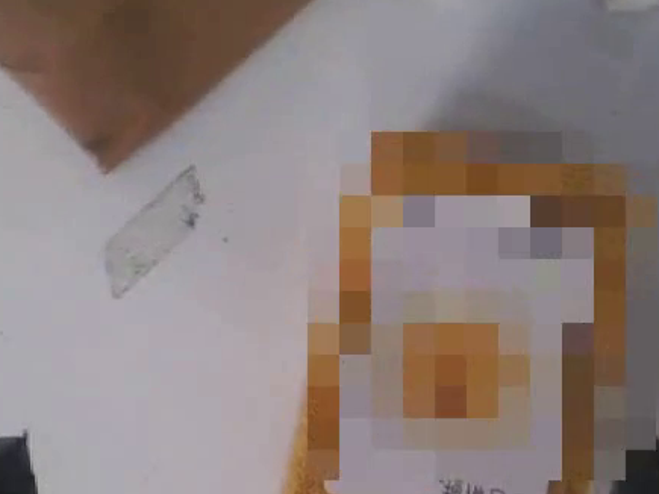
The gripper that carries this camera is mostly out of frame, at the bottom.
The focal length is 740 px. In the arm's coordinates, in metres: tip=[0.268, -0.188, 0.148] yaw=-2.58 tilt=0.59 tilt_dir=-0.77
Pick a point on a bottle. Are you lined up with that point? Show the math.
Bottle: at (455, 417)
Going straight down, the gripper lands at: (369, 474)
Error right in the picture ≈ 0.023 m
Error up in the picture ≈ 0.015 m
Picture right, in the arm's axes = (cos(yaw), sin(yaw)) = (cos(-2.58), sin(-2.58)) = (-0.846, -0.533)
Picture up, in the arm's axes = (-sin(yaw), cos(yaw)) = (0.533, -0.846)
Move = error right × picture right + error up × picture up = 0.023 × (-0.846, -0.533) + 0.015 × (0.533, -0.846) = (-0.011, -0.025) m
Goal = tip + move = (0.268, -0.188) + (-0.011, -0.025) = (0.257, -0.213) m
Length of the move = √((-0.011)² + (-0.025)²) = 0.027 m
Lined up (within 0.02 m)? 0.027 ≥ 0.02, so no
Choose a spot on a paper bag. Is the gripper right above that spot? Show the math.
Paper bag: at (123, 38)
Going straight down, the gripper lands at: (369, 474)
Error right in the picture ≈ -0.076 m
Error up in the picture ≈ 0.134 m
Picture right, in the arm's axes = (cos(yaw), sin(yaw)) = (cos(-2.58), sin(-2.58)) = (-0.846, -0.533)
Picture up, in the arm's axes = (-sin(yaw), cos(yaw)) = (0.533, -0.846)
Move = error right × picture right + error up × picture up = -0.076 × (-0.846, -0.533) + 0.134 × (0.533, -0.846) = (0.136, -0.073) m
Goal = tip + move = (0.268, -0.188) + (0.136, -0.073) = (0.404, -0.261) m
Length of the move = √(0.136² + (-0.073)²) = 0.154 m
Lined up (within 0.02 m)? 0.154 ≥ 0.02, so no
